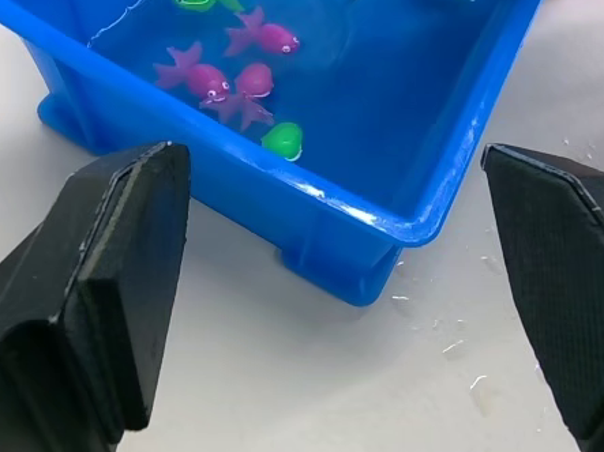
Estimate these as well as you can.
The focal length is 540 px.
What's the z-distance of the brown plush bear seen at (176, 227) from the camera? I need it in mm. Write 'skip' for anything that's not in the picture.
skip
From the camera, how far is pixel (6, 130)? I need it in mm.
269
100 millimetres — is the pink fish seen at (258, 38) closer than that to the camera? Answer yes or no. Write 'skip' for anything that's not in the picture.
no
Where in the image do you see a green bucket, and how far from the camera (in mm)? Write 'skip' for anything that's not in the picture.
skip
